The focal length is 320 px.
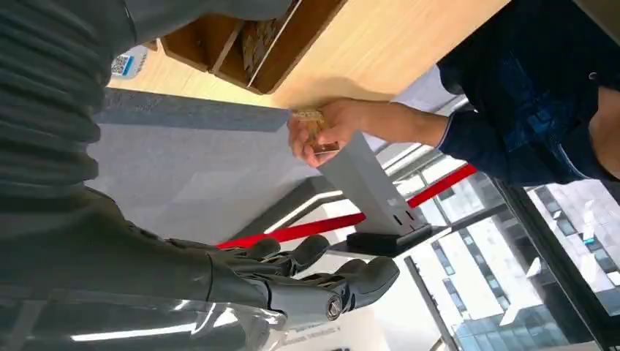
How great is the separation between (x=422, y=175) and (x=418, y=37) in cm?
429.2

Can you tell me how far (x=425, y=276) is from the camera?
4.021 m

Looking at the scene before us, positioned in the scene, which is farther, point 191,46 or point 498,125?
point 498,125

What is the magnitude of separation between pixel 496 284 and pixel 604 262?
0.986 metres

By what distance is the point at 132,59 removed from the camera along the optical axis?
25.8 centimetres

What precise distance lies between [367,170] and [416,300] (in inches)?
117.71

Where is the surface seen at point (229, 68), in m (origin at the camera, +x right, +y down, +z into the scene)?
(-0.046, -0.062, 0.180)

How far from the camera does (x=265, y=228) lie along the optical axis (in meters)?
3.871

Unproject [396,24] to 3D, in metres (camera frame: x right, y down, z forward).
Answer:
(0.112, -0.200, 0.411)

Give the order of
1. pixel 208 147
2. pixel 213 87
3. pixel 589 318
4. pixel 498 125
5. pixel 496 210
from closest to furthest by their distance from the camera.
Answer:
pixel 213 87 → pixel 498 125 → pixel 208 147 → pixel 589 318 → pixel 496 210

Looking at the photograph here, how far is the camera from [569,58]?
515mm

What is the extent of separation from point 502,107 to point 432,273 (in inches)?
150.28

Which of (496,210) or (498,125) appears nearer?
(498,125)

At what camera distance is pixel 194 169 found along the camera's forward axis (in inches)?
86.11

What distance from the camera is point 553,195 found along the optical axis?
3246mm

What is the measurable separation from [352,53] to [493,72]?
0.357m

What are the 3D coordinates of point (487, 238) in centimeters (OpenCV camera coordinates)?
(203.8, 70.5, 362.3)

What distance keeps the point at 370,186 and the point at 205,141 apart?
112.5cm

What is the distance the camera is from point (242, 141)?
2.122 m

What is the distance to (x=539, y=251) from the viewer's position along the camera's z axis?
2922 millimetres

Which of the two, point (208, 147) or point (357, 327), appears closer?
point (208, 147)

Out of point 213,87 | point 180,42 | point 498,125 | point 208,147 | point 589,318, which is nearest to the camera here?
point 180,42

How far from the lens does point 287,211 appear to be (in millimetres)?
3670
